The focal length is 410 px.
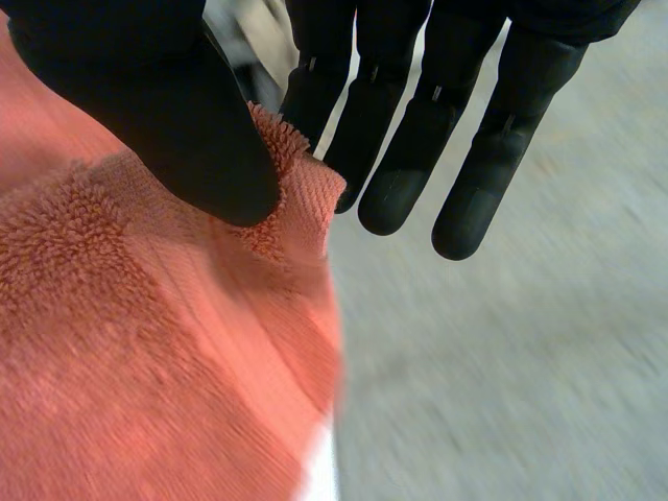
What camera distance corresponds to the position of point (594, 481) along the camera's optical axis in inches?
18.95

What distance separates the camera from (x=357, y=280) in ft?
2.26

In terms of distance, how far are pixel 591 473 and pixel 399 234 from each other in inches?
16.19

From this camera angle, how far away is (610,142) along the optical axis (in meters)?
0.66

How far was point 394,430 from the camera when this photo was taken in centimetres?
57.1

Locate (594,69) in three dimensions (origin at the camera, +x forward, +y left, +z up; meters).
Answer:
(0.723, -0.469, 0.316)

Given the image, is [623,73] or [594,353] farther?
[623,73]

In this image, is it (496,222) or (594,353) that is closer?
(594,353)

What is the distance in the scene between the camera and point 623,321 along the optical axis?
21.37 inches

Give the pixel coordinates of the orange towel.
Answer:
(136,344)

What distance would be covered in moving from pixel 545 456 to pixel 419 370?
185mm

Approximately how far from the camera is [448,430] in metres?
0.55

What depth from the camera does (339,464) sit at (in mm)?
573

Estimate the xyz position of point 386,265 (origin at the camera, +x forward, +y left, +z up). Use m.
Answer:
(0.683, -0.093, -0.031)

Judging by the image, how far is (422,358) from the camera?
0.60 m

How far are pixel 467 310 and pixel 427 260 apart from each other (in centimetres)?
10.2

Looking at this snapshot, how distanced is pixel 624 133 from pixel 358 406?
0.60 meters
